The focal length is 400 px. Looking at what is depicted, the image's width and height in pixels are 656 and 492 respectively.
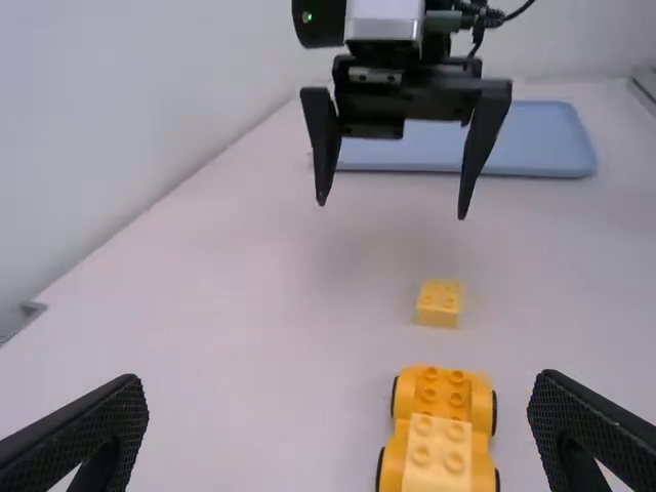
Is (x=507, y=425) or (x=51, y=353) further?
(x=51, y=353)

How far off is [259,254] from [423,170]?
0.254 metres

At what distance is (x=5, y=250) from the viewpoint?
40.3cm

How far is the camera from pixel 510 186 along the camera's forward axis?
482mm

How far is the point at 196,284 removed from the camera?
15.67 inches

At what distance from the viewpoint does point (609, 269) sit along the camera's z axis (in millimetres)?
348

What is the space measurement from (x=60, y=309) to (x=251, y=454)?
0.270 meters

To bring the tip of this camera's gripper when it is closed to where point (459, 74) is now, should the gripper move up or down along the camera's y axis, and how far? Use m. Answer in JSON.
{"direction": "up", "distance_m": 0.148}

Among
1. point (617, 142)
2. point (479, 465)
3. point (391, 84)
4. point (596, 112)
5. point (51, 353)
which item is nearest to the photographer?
point (479, 465)

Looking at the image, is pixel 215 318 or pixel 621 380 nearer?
pixel 621 380

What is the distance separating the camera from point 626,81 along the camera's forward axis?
0.749 metres

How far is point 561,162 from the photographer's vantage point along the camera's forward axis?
0.505 m

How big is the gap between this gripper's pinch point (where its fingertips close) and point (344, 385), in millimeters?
198

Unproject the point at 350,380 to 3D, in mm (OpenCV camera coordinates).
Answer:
(9, 94, 286)

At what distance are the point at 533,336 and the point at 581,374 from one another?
0.131 feet

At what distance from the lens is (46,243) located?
440 mm

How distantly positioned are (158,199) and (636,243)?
59.0 cm

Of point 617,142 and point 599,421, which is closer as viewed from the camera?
point 599,421

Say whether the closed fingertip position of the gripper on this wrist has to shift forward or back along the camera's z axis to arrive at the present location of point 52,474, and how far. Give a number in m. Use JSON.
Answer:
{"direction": "back", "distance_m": 0.029}

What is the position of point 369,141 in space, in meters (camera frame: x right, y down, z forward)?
(0.053, -0.174, 0.644)

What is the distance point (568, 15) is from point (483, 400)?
80.1cm

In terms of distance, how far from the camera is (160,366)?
1.039 ft

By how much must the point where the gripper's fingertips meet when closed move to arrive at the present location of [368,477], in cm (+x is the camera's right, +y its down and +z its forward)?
(1.8, 9.7, 13.6)

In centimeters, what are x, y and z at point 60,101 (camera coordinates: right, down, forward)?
(-30.7, -16.4, 44.0)

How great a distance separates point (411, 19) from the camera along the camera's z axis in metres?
0.208

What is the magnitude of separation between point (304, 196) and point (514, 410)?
1.174 feet

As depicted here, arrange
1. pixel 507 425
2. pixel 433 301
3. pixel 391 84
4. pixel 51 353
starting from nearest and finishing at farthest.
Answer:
1. pixel 507 425
2. pixel 391 84
3. pixel 433 301
4. pixel 51 353
